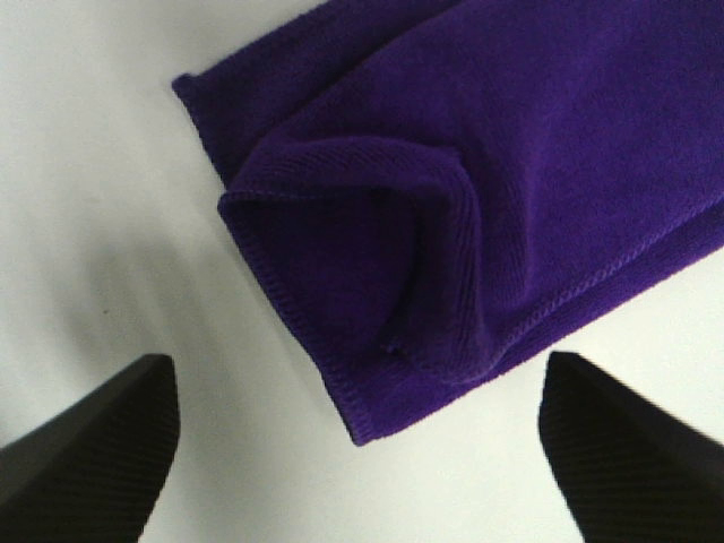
Tell me how much farther the gripper must advance to line up with the towel seen at (x=458, y=178).
(a) 8 mm
(b) 16 mm
(c) 32 mm
(d) 66 mm
(d) 66 mm
What left-right and up-down translation of the end effector aligns it with the towel seen at (x=458, y=178), leaving depth alone?
(a) 31 mm left and 31 mm down
(b) 31 mm right and 31 mm down
(c) 31 mm left and 31 mm up
(d) 31 mm right and 31 mm up
(d) 31 mm right and 31 mm up
